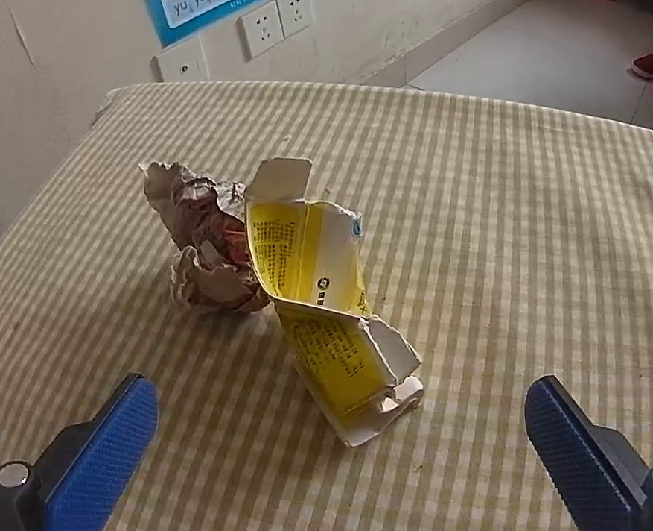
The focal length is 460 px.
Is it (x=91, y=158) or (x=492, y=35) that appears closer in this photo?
(x=91, y=158)

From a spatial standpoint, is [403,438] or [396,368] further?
[403,438]

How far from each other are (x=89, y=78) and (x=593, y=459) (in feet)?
2.29

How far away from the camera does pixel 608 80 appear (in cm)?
114.4

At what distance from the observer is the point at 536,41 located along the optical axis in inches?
51.99

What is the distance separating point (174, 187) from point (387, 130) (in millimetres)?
175

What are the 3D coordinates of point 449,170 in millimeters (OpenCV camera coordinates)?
(83, -64, 297)

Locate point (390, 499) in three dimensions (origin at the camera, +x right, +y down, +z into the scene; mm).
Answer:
(27, 101, 178)

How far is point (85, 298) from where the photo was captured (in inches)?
10.43

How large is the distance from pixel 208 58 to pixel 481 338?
2.227 ft

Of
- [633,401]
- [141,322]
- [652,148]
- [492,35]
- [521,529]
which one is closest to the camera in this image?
[521,529]

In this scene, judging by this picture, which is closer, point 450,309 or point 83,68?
point 450,309

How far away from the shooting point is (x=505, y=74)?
119.2 cm

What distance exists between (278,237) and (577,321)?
16.1cm

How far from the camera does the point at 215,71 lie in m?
0.73

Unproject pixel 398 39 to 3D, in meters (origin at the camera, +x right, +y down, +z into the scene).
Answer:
(0.185, -0.585, 1.080)

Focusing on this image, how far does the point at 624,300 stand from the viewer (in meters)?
0.22

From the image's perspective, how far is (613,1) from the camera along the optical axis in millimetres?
1577

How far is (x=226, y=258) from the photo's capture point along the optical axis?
223 mm

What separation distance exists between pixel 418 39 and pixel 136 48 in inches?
32.72

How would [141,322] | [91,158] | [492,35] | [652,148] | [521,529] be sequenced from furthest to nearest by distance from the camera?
[492,35], [91,158], [652,148], [141,322], [521,529]

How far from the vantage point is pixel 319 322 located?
0.654 ft

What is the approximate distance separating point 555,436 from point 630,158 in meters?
0.29
